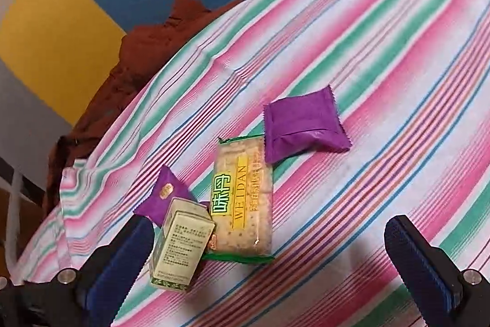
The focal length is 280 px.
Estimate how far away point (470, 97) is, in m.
0.170
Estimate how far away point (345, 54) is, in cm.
24.4
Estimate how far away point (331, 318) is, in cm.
14.9
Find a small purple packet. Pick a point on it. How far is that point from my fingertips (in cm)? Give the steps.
Where the fingertips would meet: pixel (271, 211), depth ≈ 12.9 cm
Small purple packet: pixel (301, 122), depth ≈ 20.2 cm
Ahead = object depth - fingertip depth = 20.2 - 12.9 = 7.3 cm
Right of the fingertips ≈ 2.2 cm
Down from the fingertips ≈ -4.5 cm
Total distance = √(ahead² + right² + down²) = √(7.3² + 2.2² + (-4.5)²) = 8.9 cm
